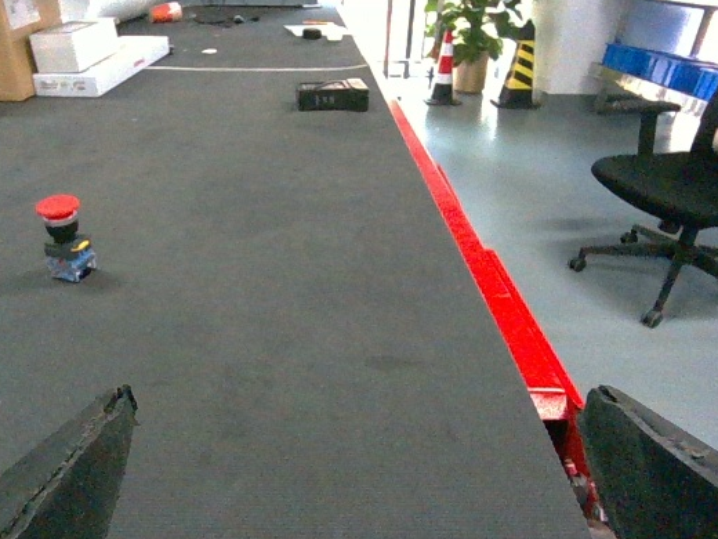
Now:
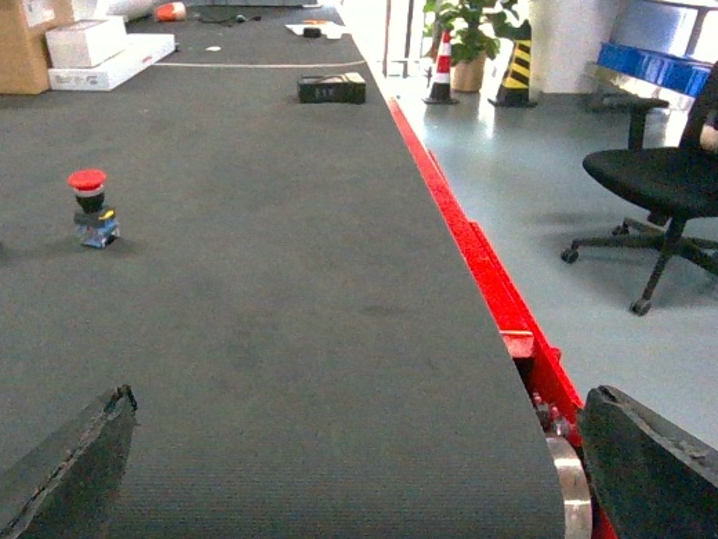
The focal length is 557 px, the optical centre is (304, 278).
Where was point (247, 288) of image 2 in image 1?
[238, 332]
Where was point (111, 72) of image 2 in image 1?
[100, 77]
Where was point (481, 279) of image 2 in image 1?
[501, 320]
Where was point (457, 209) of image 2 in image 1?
[470, 231]
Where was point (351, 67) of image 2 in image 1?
[353, 71]
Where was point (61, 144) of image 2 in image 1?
[42, 157]
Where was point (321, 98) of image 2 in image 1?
[321, 106]
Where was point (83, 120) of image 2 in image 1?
[67, 130]
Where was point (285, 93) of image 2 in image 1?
[283, 99]
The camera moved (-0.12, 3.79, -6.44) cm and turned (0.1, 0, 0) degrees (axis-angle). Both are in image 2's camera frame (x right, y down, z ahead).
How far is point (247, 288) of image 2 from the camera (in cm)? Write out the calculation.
Match in image 1: (238, 332)
Lens distortion: small
With the camera's turn undone = (238, 332) rotated by (-0.1, 0, 0) degrees = (238, 333)
Shift in y = 333 - 288 = 45 px
Pixels from centre = 333 - 278 = 55 px
Depth = (focal length · move down - pixels from centre · move ahead) / shift = (557 · 3.79 - 55 · (-6.44)) / 45 = (2111.03 - (-354.2)) / 45 = 2465.23 / 45 = 54.8 cm
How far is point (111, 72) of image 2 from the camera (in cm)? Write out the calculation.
Match in image 1: (100, 77)
Lens distortion: small
With the camera's turn undone = (100, 77) rotated by (-0.1, 0, 0) degrees = (100, 78)
Shift in x = 100 - 111 = -11 px
Pixels from centre = 100 - 304 = -204 px
Depth = (focal length · move right - pixels from centre · move ahead) / shift = (557 · (-0.12) - (-204) · (-6.44)) / (-11) = (-66.84 - 1313.76) / (-11) = -1380.6 / (-11) = 125.5 cm
